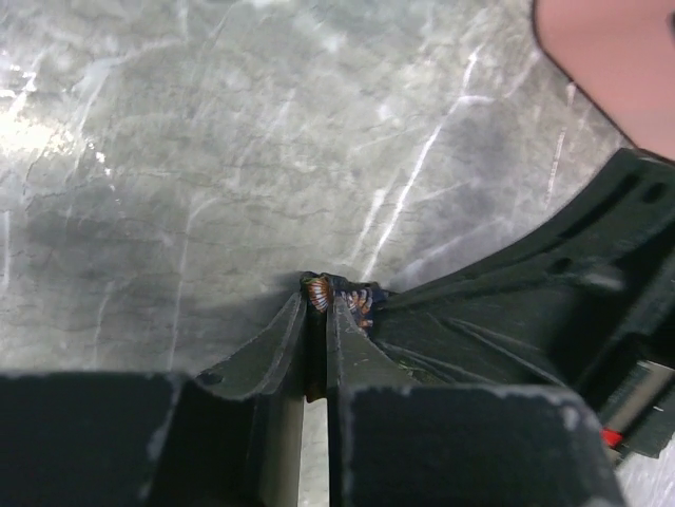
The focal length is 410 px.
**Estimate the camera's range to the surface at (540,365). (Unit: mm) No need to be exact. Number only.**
149

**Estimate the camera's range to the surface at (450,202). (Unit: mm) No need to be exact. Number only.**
217

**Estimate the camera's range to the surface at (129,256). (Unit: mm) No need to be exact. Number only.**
128

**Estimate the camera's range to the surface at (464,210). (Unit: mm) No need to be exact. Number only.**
225

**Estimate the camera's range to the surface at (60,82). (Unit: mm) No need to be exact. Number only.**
112

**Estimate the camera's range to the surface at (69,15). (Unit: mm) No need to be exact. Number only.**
111

